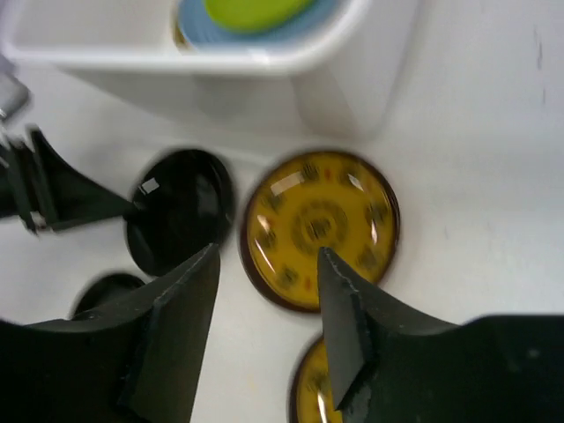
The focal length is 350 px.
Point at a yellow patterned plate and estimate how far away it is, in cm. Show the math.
Pixel: (326, 198)
Opposite edges: (244, 265), (392, 191)
Size in pixels = √((392 - 244)² + (265 - 191)²) = 165 px
Real size ≈ 15.1 cm
Depth = focal length · real size / size in pixels = 350 · 15.1 / 165 = 32.0 cm
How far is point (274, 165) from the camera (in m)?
0.35
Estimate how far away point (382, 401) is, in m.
0.06
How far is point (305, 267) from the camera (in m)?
0.32
